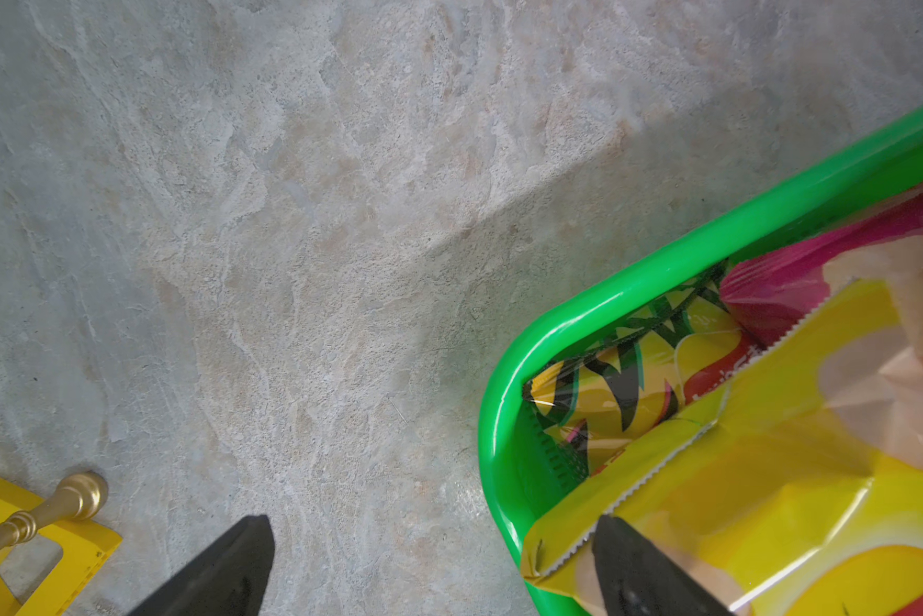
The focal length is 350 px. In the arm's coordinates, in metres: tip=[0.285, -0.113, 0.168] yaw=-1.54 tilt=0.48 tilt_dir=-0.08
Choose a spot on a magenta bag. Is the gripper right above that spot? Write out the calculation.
Magenta bag: pixel (815, 265)
Where the gripper would land: (424, 402)
Offset right in the picture ~ 0.151 m
Offset up in the picture ~ 0.071 m
Picture right, in the arm's axes = (cos(yaw), sin(yaw)) = (cos(-1.54), sin(-1.54)) = (0.031, -1.000)
Picture up, in the arm's axes = (-sin(yaw), cos(yaw)) = (1.000, 0.031)
Move = offset right * picture right + offset up * picture up = 0.151 * (0.031, -1.000) + 0.071 * (1.000, 0.031) = (0.076, -0.149) m
Goal = tip + move = (0.285, -0.113) + (0.076, -0.149) = (0.361, -0.262) m
Distance to move = sqrt(0.076**2 + (-0.149)**2) = 0.167 m
Lined up (within 0.02 m)? 0.167 >= 0.02, so no
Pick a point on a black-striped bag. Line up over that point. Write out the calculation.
Black-striped bag: pixel (625, 381)
Where the gripper would land: (424, 402)
Offset right in the picture ~ 0.093 m
Offset up in the picture ~ 0.026 m
Picture right, in the arm's axes = (cos(yaw), sin(yaw)) = (cos(-1.54), sin(-1.54)) = (0.031, -1.000)
Picture up, in the arm's axes = (-sin(yaw), cos(yaw)) = (1.000, 0.031)
Move = offset right * picture right + offset up * picture up = 0.093 * (0.031, -1.000) + 0.026 * (1.000, 0.031) = (0.029, -0.092) m
Goal = tip + move = (0.285, -0.113) + (0.029, -0.092) = (0.314, -0.205) m
Distance to move = sqrt(0.029**2 + (-0.092)**2) = 0.096 m
Lined up to begin with (within 0.02 m)? 0.096 >= 0.02, so no
